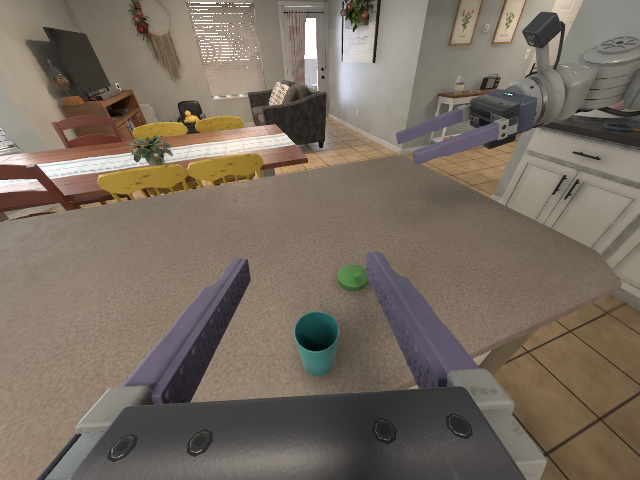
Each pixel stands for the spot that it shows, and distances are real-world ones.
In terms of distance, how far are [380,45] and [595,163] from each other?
133.56 inches

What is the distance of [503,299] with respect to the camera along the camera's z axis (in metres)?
0.488

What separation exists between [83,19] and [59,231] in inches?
220.78

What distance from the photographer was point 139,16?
13.070 feet

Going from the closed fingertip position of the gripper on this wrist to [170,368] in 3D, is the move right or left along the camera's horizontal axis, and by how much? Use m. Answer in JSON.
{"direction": "left", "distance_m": 0.041}

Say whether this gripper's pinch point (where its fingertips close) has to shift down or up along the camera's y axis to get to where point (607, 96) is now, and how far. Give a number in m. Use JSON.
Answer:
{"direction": "up", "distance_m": 0.196}

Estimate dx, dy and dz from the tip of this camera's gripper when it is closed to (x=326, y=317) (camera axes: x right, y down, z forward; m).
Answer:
(0.019, 0.103, 0.207)

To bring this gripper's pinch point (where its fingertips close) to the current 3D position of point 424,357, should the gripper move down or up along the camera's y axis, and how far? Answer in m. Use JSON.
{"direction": "down", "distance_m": 0.021}

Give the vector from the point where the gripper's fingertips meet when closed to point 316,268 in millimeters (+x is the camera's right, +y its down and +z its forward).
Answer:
(0, 50, 407)

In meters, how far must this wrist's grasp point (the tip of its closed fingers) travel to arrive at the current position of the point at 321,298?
0.354

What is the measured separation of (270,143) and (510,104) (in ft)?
5.906

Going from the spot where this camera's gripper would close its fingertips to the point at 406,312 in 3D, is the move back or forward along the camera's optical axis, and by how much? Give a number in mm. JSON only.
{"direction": "back", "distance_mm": 67}

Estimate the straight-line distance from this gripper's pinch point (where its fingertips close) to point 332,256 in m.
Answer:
0.442

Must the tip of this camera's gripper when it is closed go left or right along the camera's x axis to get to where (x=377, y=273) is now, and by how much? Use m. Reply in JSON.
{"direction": "right", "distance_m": 0.041}

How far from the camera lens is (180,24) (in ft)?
13.981

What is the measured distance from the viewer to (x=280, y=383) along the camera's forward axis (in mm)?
377

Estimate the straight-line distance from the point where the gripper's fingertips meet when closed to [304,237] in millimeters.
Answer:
506

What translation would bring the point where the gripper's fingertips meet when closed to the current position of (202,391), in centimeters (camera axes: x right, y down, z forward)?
(-17.4, 21.7, 20.5)

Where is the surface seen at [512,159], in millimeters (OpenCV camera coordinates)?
(1828, -764, 2269)

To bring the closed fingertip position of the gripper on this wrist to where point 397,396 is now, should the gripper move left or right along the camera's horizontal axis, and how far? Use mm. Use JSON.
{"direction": "right", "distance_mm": 26}
